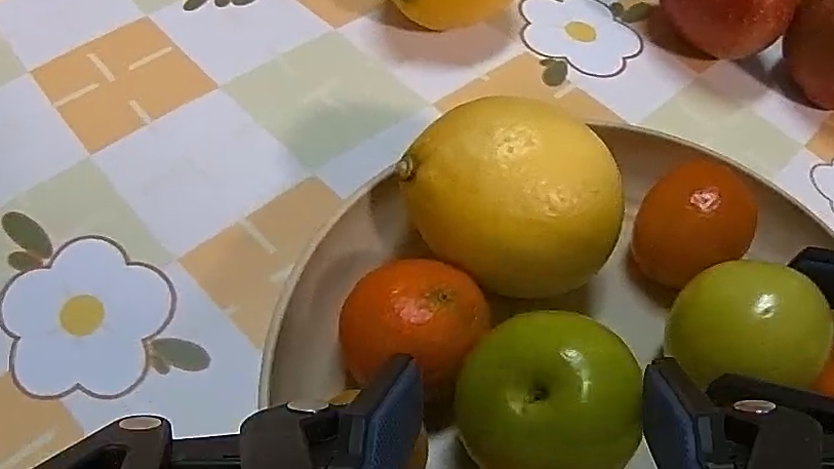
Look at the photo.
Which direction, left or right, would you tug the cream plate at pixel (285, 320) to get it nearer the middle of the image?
right
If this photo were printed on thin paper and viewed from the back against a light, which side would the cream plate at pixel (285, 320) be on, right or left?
right
